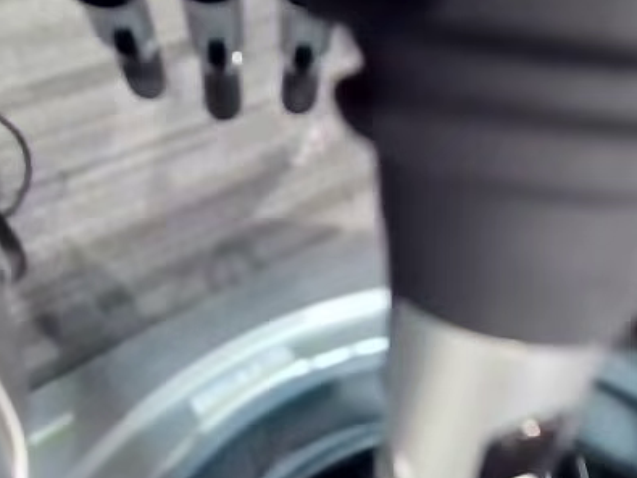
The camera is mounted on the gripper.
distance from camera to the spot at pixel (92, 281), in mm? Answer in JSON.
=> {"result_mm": 571}
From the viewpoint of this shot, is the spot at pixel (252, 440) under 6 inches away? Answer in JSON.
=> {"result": false}
